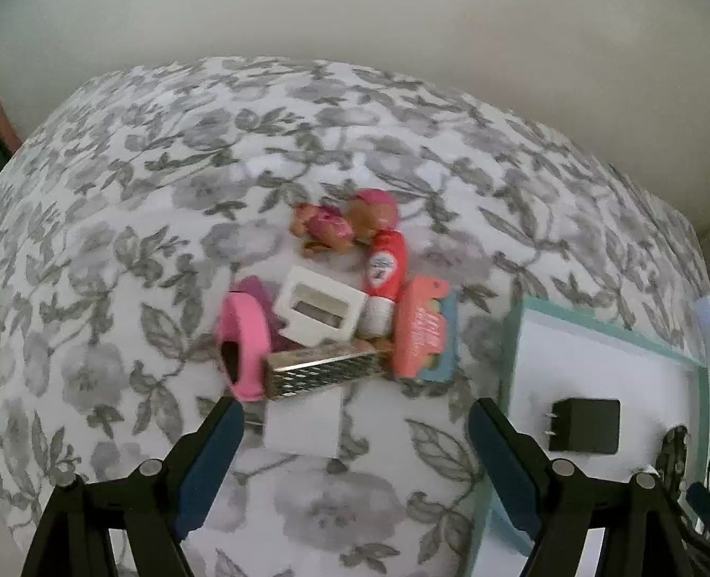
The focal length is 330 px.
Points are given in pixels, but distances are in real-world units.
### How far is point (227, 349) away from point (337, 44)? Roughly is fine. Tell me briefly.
My estimate is 0.45 meters.

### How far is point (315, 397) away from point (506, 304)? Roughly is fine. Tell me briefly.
My estimate is 0.16 meters.

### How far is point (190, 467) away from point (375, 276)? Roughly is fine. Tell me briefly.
My estimate is 0.17 meters.

